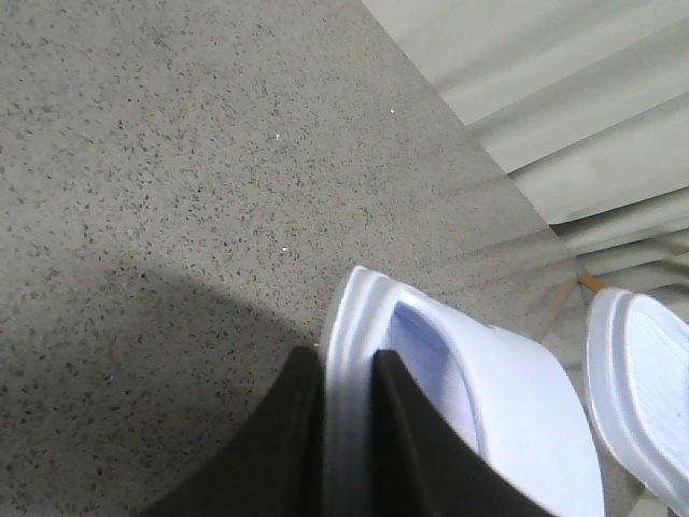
How much distance separates the camera from pixel (x=523, y=260)? In inches, please. Answer: Depth: 28.4 inches.
What is the depth value of pixel (x=28, y=371)? In inches, please. Answer: Maybe 7.6 inches.
For this image, determine the depth of pixel (x=523, y=355). In inches, please. Answer: About 6.1 inches.
What's the camera depth reading for pixel (x=125, y=301)? In inches, please. Answer: About 9.1 inches.
Compute the norm of the vector from pixel (x=28, y=371) to pixel (x=83, y=148). In inches, please. Answer: Roughly 3.8 inches.
How far off is pixel (x=476, y=81) from pixel (x=523, y=355)? In inches, please. Answer: The distance is about 20.8 inches.
Tell me if pixel (x=121, y=166) is nearer to the camera than 6 inches. Reply YES or NO. Answer: NO
